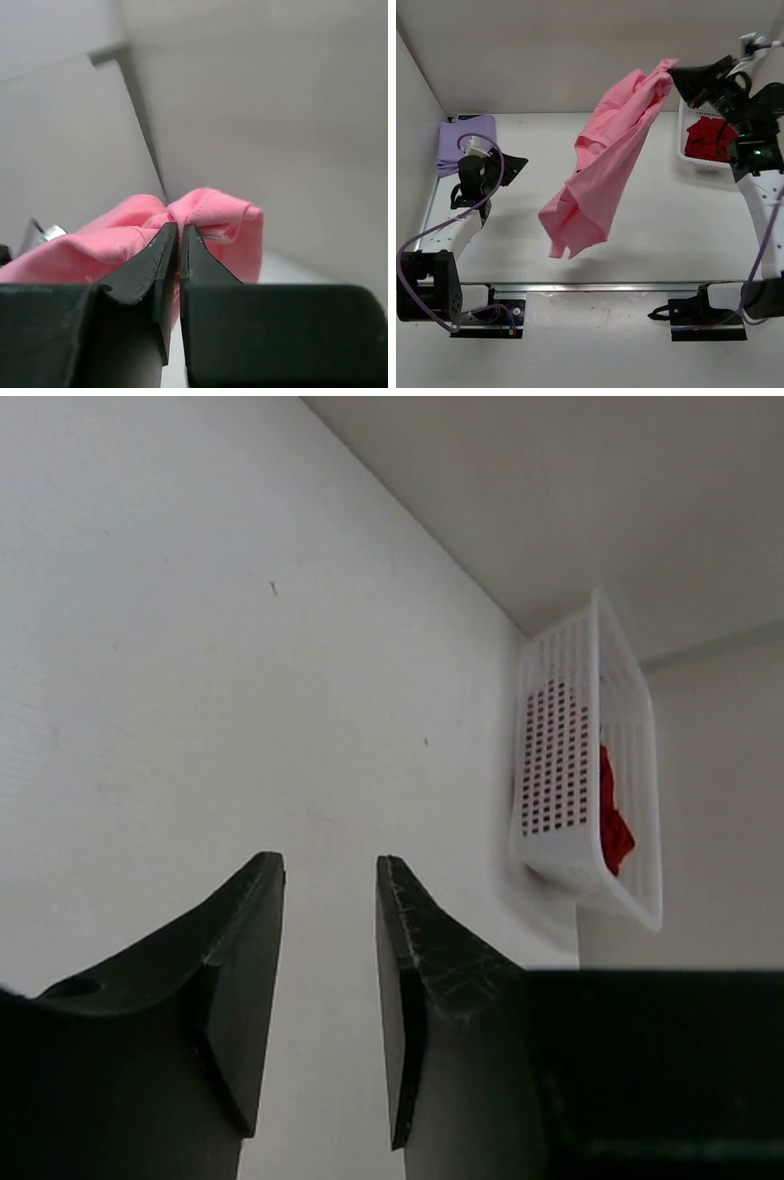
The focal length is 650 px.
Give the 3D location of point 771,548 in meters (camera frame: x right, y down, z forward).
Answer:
(0.401, -0.254, 0.714)

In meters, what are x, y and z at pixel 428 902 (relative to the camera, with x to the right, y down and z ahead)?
(0.006, 0.020, 0.111)

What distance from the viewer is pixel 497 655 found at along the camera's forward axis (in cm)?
74.4

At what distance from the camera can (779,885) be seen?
2.518 feet

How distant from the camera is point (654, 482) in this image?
24.03 inches

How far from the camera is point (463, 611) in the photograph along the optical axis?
0.68 m

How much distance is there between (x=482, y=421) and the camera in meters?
0.53

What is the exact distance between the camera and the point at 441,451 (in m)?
0.56

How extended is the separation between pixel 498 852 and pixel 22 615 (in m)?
0.50

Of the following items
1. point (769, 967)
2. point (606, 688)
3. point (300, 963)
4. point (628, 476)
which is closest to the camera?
point (300, 963)

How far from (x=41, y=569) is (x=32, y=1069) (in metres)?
0.31

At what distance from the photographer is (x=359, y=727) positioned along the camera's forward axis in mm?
492

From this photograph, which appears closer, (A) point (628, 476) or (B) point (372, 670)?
(B) point (372, 670)

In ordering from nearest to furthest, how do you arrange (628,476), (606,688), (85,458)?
(85,458) < (628,476) < (606,688)

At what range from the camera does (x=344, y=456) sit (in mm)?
526

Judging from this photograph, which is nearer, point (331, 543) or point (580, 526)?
point (331, 543)

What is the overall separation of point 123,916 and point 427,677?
37.0 cm

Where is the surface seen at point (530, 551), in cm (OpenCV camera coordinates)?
(14.3, -24.5, 68.6)

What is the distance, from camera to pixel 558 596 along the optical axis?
0.77m

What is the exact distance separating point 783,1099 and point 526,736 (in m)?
0.72

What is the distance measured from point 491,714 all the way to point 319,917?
0.36 meters

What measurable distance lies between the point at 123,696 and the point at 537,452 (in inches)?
16.94

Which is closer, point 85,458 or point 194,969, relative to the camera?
point 194,969
